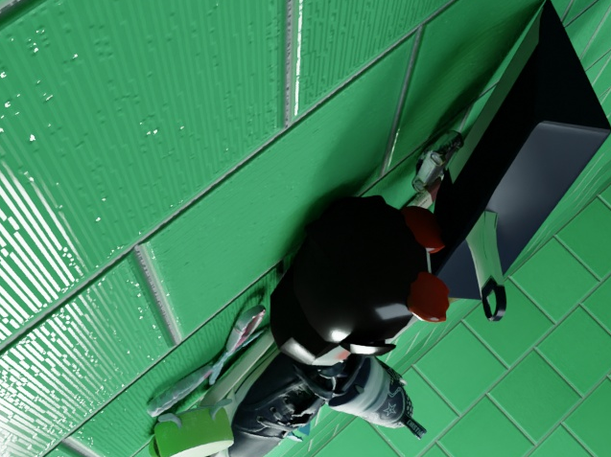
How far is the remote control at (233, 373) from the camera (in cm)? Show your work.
Edge pixels: (270, 331), (199, 406)
Physical size across the line of sight ≈ 11.6 cm
Apparent size = √((270 - 199)² + (406 - 331)²) = 103 px
Focal length ≈ 880 px
Distance = focal length × physical size / apparent size = 880 × 11.6 / 103 = 99.1 cm
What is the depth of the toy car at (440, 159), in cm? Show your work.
Edge pixels: (453, 131), (418, 193)
Physical size across the line of sight ≈ 7.2 cm
Apparent size = √((453 - 418)² + (193 - 131)²) = 71 px
Distance = focal length × physical size / apparent size = 880 × 7.2 / 71 = 89.2 cm
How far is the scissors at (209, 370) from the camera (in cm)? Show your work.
Edge pixels: (154, 418), (266, 310)
Physical size across the line of sight ≈ 15.9 cm
Apparent size = √((266 - 154)² + (418 - 310)²) = 156 px
Distance = focal length × physical size / apparent size = 880 × 15.9 / 156 = 89.7 cm
